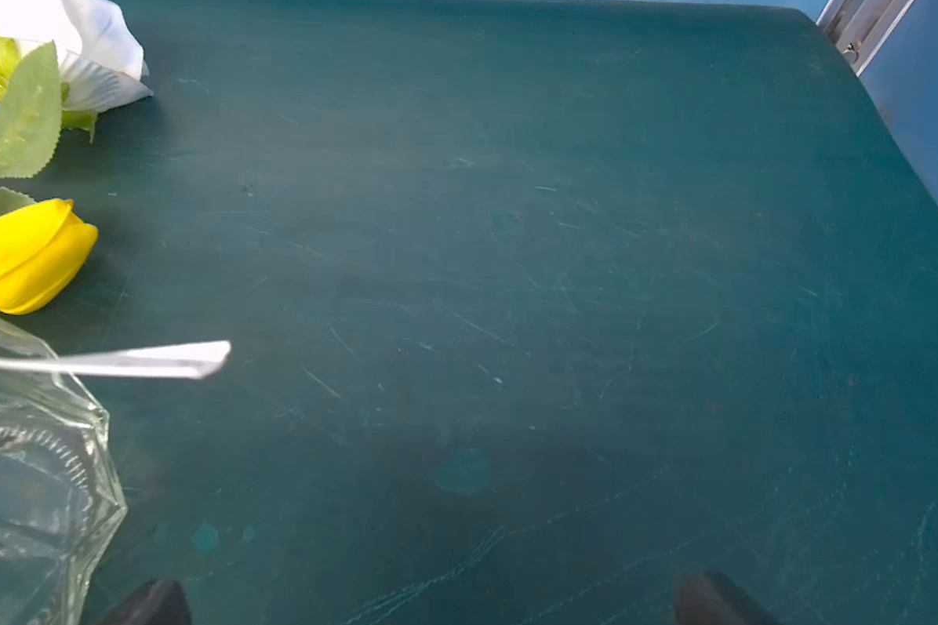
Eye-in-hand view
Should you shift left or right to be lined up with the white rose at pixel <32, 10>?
left
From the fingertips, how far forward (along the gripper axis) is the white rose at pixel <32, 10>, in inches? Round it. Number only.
9
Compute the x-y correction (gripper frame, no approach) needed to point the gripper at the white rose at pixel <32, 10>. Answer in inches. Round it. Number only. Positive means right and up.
(-7, 4)
